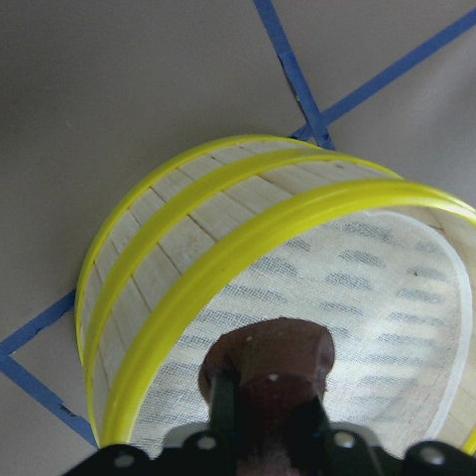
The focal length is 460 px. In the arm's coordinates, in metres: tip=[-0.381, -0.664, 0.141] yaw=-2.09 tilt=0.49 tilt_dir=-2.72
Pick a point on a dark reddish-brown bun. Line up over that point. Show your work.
Dark reddish-brown bun: at (272, 359)
Going straight down, the gripper lands at: (205, 324)
Error right in the picture: about -0.001 m
Error up in the picture: about 0.024 m, ignoring height (the point only appears below the landing spot because of the viewpoint)
Picture right, in the arm's axes = (cos(yaw), sin(yaw)) = (cos(-2.09), sin(-2.09)) = (-0.496, -0.868)
Picture up, in the arm's axes = (-sin(yaw), cos(yaw)) = (0.868, -0.496)
Move = error right * picture right + error up * picture up = -0.001 * (-0.496, -0.868) + 0.024 * (0.868, -0.496) = (0.021, -0.011) m
Target = tip + move = (-0.381, -0.664) + (0.021, -0.011) = (-0.360, -0.675) m
Distance to move = sqrt(0.021^2 + (-0.011)^2) = 0.024 m
Lined up already (within 0.02 m)? 0.024 >= 0.02, so no
